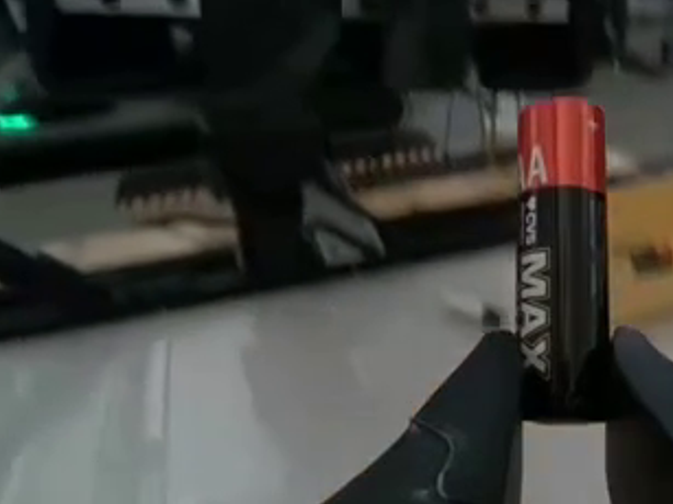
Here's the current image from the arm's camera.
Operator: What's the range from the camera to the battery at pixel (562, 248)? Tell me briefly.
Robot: Measured from the camera, the battery at pixel (562, 248) is 3.9 inches away.
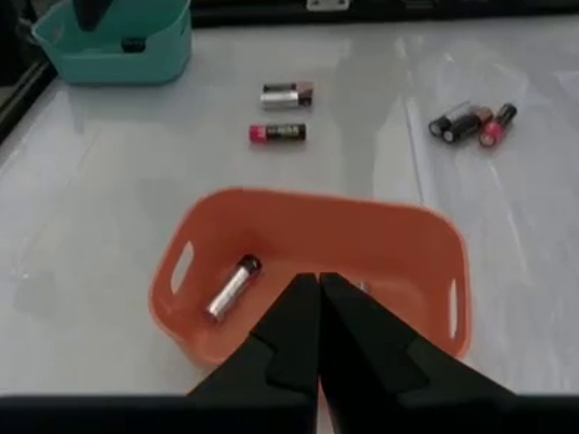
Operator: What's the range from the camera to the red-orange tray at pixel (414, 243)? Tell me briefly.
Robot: Measured from the camera, the red-orange tray at pixel (414, 243) is 10.8 inches away.
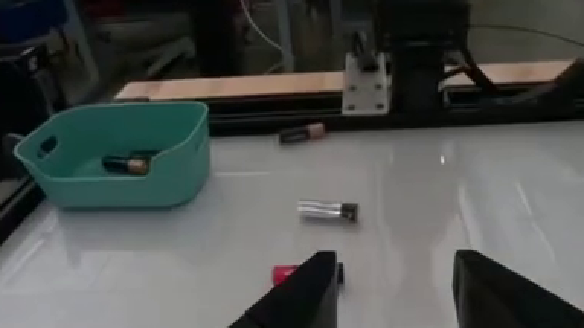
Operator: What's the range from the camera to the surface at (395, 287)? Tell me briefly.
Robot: Measured from the camera, the surface at (395, 287) is 12.8 inches away.
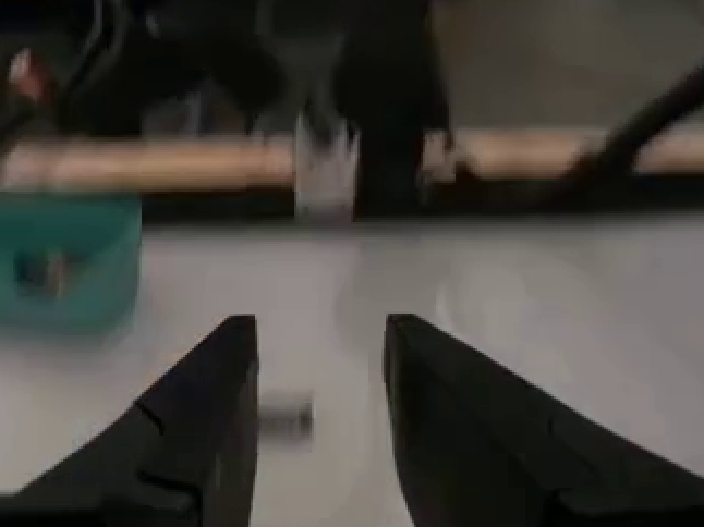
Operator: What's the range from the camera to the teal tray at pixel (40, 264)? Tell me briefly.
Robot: Measured from the camera, the teal tray at pixel (40, 264) is 21.5 inches away.
